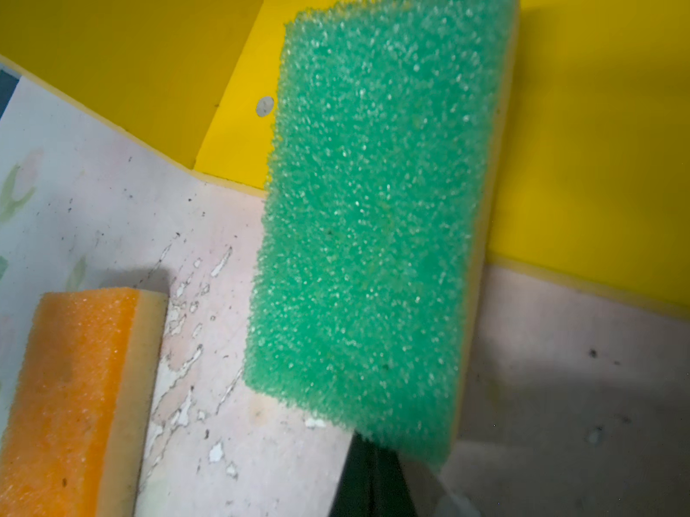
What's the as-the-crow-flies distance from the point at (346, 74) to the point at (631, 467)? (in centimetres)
About 12.5 cm, straight-line.

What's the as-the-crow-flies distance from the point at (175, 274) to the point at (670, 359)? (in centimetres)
About 19.8 cm, straight-line.

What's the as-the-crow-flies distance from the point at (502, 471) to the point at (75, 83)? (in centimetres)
About 18.6 cm, straight-line.

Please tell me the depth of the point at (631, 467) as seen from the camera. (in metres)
Approximately 0.068 m.

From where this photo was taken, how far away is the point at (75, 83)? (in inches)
The camera is 4.5 in from the point at (75, 83).

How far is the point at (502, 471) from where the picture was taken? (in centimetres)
The depth is 8.0 cm.

